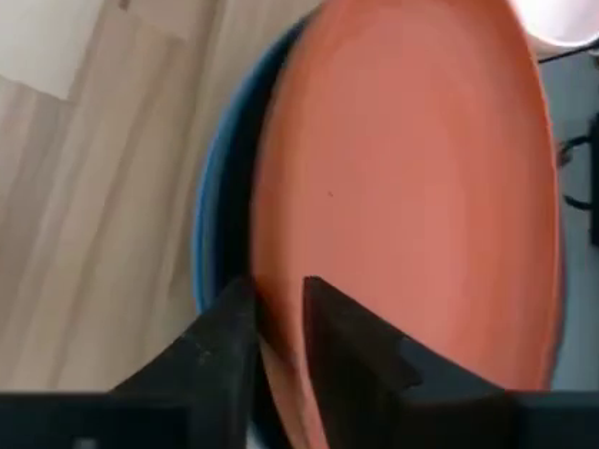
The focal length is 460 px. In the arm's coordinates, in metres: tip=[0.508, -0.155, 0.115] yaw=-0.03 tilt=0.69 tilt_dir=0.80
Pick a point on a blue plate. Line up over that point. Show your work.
Blue plate: at (220, 226)
Going straight down, the gripper lands at: (284, 293)
Offset right in the image ≈ -0.009 m
Offset up in the image ≈ 0.017 m
Image right, in the arm's axes = (cos(yaw), sin(yaw)) = (cos(-0.03), sin(-0.03)) = (1.000, -0.030)
Image up, in the arm's axes = (-sin(yaw), cos(yaw)) = (0.030, 1.000)
Move = offset right * image right + offset up * image up = -0.009 * (1.000, -0.030) + 0.017 * (0.030, 1.000) = (-0.008, 0.017) m
Goal = tip + move = (0.508, -0.155) + (-0.008, 0.017) = (0.500, -0.138) m
Length of the move = sqrt((-0.008)^2 + 0.017^2) = 0.019 m
Lined up already (within 0.02 m)? 0.019 < 0.02, so yes
